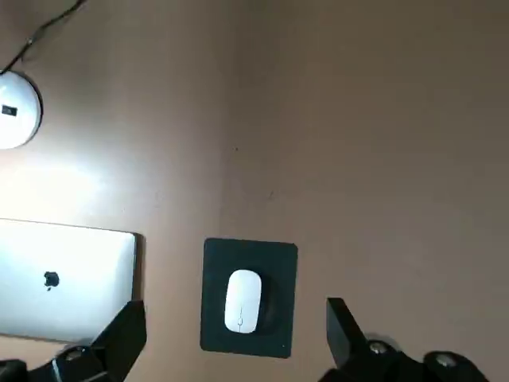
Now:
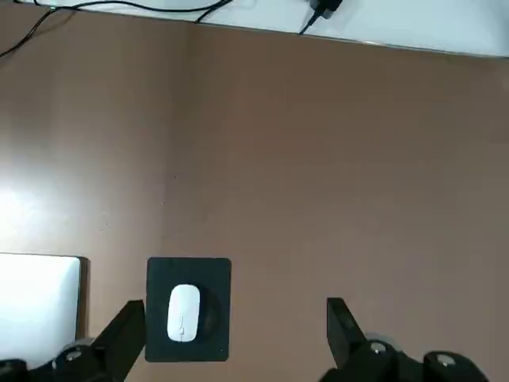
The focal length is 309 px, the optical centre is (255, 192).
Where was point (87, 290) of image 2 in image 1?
[142, 270]
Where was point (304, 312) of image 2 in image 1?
[382, 311]
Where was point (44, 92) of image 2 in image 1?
[99, 56]
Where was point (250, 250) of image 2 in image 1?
[320, 235]
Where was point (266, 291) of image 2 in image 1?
[338, 284]
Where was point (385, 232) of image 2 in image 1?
[492, 222]
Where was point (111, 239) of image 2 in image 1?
[167, 217]
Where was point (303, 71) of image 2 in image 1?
[393, 18]
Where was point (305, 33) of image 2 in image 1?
out of view
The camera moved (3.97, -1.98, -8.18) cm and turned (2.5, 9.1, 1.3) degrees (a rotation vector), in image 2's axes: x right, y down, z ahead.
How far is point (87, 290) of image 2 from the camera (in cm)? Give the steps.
In image 1: (142, 270)
Lens distortion: small
Without the rotation = (142, 270) rotated by (-2.5, -9.1, -1.3) degrees = (83, 294)
Parallax in x = 83 − 87 = -4 px, too small to triangulate
Depth ≈ 59.5 cm
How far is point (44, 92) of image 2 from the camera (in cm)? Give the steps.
In image 1: (99, 56)
Lens distortion: small
Without the rotation = (99, 56) rotated by (-2.5, -9.1, -1.3) degrees = (32, 63)
Parallax in y = 63 − 92 = -29 px
Pixels from centre = 63 − 192 = -129 px
Depth = (focal length × move down − pixels from centre × move ahead) ÷ parallax = (309 × (-1.98) − (-129) × (-8.18)) ÷ (-29) = (-611.82 − 1055.22) ÷ (-29) = -1667.04 ÷ (-29) = 57.5 cm
